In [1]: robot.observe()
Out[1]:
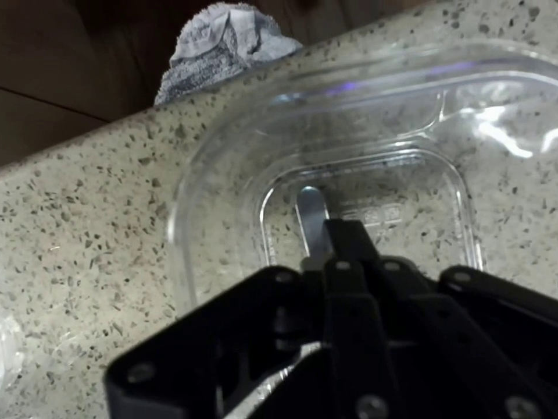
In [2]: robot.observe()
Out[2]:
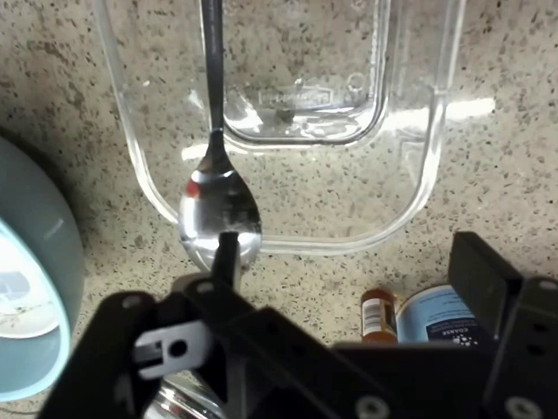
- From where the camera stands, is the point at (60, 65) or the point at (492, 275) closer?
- The point at (492, 275), I think.
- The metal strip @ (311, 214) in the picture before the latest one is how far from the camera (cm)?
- 19.4 cm from the camera.
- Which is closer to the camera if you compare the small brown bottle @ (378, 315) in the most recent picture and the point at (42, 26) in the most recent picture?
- Looks like the point at (42, 26) in the most recent picture.
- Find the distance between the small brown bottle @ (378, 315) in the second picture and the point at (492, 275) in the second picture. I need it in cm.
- Estimated: 16.4 cm.
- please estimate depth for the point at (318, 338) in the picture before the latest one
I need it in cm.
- 12.3 cm from the camera.
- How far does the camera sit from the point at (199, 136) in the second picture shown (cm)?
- Around 26.7 cm.
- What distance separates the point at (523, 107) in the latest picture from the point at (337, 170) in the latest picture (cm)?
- It's about 10.6 cm.
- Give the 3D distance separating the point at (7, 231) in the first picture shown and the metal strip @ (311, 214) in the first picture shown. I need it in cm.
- The distance is about 14.4 cm.
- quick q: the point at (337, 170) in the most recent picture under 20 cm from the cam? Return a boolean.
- false
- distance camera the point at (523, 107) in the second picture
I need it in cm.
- Its depth is about 23.3 cm.
